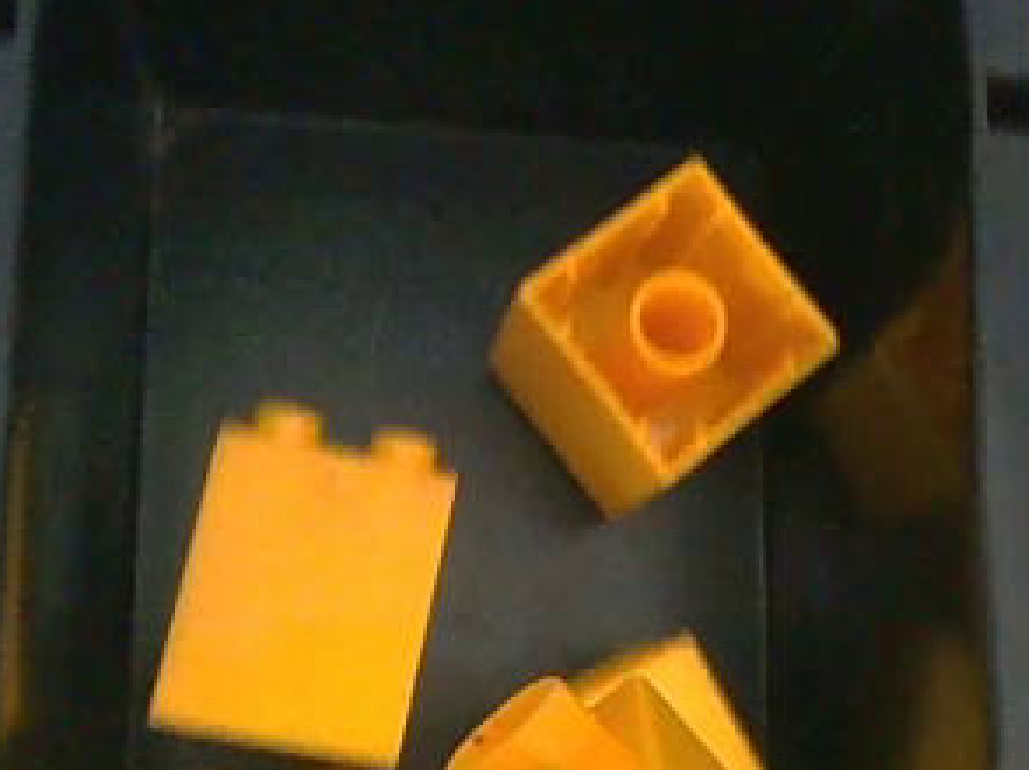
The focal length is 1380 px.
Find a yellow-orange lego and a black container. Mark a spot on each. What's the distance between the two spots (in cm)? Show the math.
Yellow-orange lego: at (666, 327), depth ≈ 19.1 cm
Black container: at (316, 36), depth ≈ 19.3 cm
Offset across the image ≈ 6.4 cm
Depth offset = 19.3 - 19.1 = 0.2 cm
Straight-line distance = sqrt(offset across the image^2 + depth offset^2) = sqrt(6.4^2 + 0.2^2) = 6.4 cm
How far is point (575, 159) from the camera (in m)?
0.23
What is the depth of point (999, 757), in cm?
14.8
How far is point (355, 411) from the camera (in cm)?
21.4
